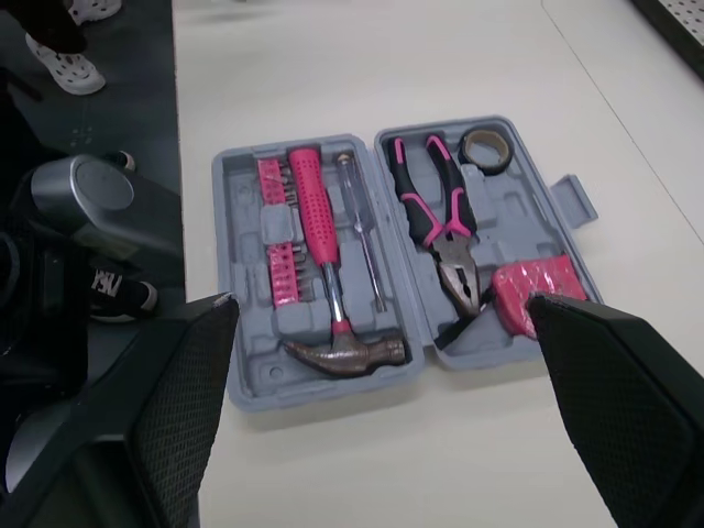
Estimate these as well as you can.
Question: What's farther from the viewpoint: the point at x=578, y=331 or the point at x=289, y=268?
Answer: point at x=289, y=268

